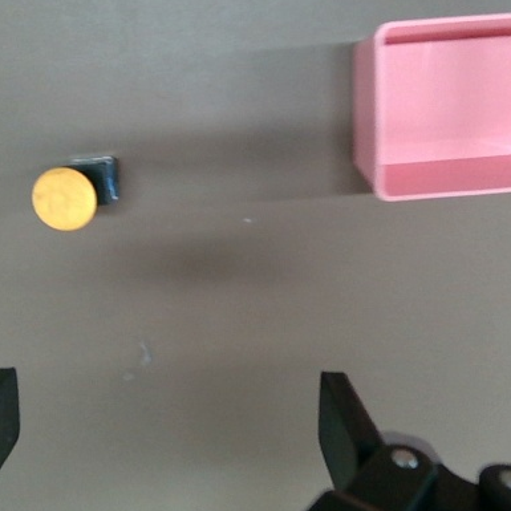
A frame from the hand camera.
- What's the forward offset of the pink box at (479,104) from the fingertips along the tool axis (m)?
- Roughly 0.229 meters.
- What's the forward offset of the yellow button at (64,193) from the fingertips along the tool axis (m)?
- Roughly 0.149 meters.
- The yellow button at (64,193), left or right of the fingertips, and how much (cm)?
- Something like 7.3 centimeters left.
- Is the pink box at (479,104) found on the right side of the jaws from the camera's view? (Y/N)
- Y
